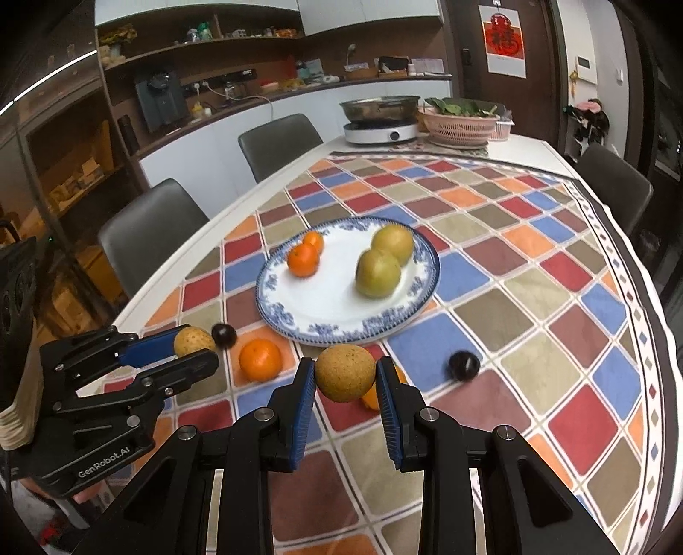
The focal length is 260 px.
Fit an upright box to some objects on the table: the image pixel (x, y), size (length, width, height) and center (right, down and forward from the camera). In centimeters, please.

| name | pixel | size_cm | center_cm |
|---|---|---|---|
| dark round fruit | [463, 366] | [2.3, 2.0, 2.5] | [9.8, 7.3, 18.6] |

